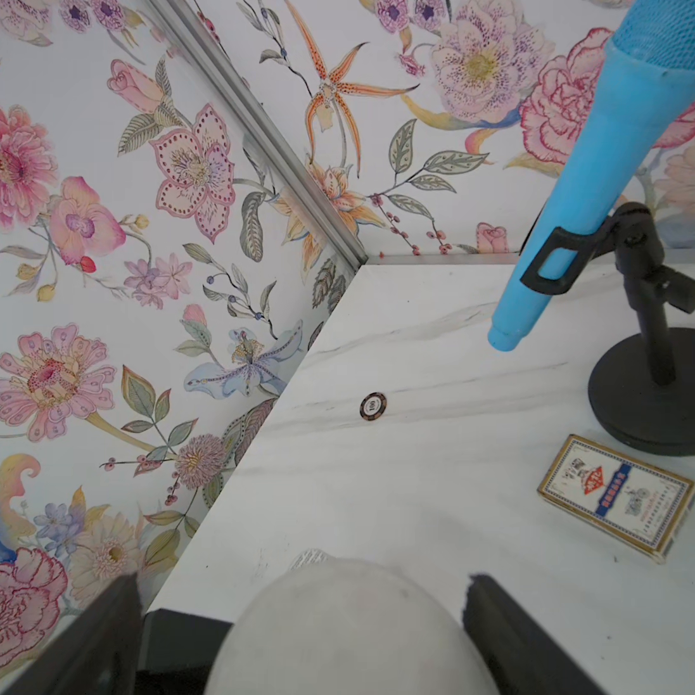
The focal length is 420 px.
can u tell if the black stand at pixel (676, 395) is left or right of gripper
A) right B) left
A
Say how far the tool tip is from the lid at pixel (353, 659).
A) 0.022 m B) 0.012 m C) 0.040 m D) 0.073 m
A
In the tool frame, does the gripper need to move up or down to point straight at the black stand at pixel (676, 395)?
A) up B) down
B
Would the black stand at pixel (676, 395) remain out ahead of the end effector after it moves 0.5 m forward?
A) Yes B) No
B
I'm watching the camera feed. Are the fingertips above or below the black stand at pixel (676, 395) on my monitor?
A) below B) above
A
